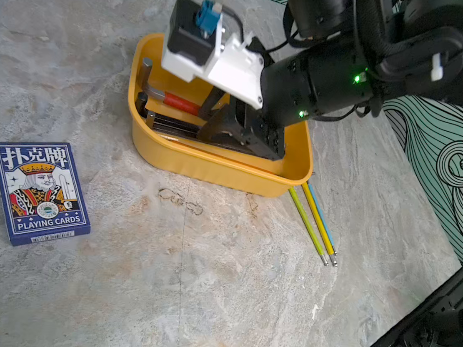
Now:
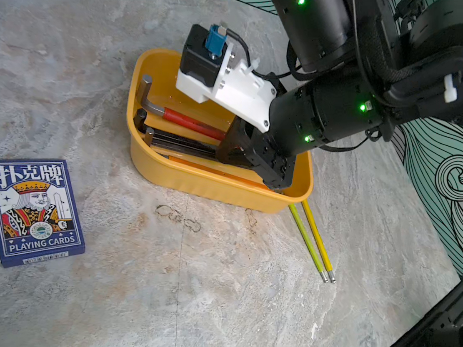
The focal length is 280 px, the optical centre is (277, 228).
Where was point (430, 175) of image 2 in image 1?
[431, 162]
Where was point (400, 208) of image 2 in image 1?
[401, 194]
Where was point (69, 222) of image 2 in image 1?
[74, 202]
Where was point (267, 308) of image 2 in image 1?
[269, 289]
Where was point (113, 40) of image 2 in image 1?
[113, 26]
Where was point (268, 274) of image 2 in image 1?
[269, 256]
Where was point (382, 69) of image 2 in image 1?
[376, 42]
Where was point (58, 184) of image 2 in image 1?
[63, 166]
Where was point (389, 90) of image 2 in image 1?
[381, 63]
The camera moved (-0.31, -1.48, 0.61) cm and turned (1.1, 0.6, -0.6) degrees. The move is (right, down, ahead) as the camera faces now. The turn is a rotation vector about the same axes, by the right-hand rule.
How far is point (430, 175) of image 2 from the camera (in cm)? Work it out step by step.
Match in image 1: (431, 162)
Lens distortion: small
Without the rotation = (431, 162) rotated by (-1.1, -0.6, 0.6) degrees = (427, 170)
Shift in y = 170 − 175 = -5 px, too small to triangulate
Depth ≈ 74.0 cm
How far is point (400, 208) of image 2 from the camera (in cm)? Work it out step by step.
Match in image 1: (401, 194)
Lens distortion: small
Without the rotation = (401, 194) rotated by (-1.1, -0.6, 0.6) degrees = (398, 201)
Shift in y = 201 − 208 = -7 px, too small to triangulate
Depth ≈ 64.0 cm
